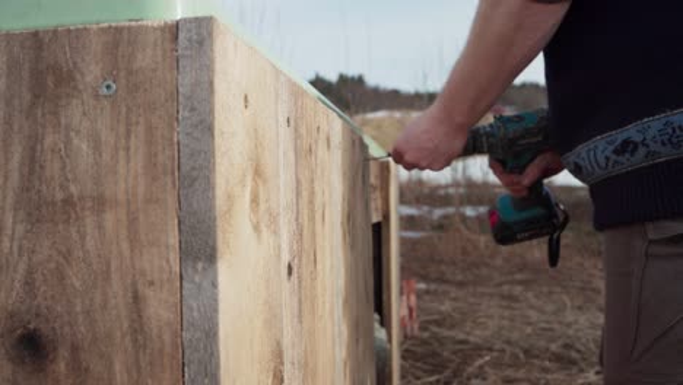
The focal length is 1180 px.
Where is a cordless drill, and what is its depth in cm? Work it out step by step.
Pixel: (517, 159)
Endpoints: (505, 117), (550, 266)
Size in pixels = √((550 - 505)² + (266 - 117)²) = 156 px
Actual size ≈ 25.0 cm
Depth = focal length · actual size / size in pixels = 1180 · 25.0 / 156 = 189.1 cm
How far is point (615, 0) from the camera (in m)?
1.422
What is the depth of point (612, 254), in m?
1.498
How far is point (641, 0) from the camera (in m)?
1.407
